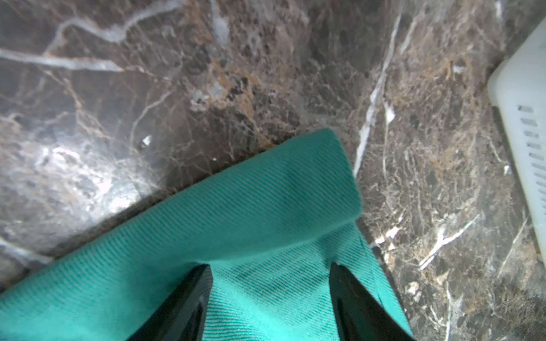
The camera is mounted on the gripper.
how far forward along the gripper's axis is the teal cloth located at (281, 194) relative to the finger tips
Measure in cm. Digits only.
1.0

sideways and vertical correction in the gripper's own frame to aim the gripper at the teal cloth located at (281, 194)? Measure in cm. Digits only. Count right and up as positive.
0.6, 3.8

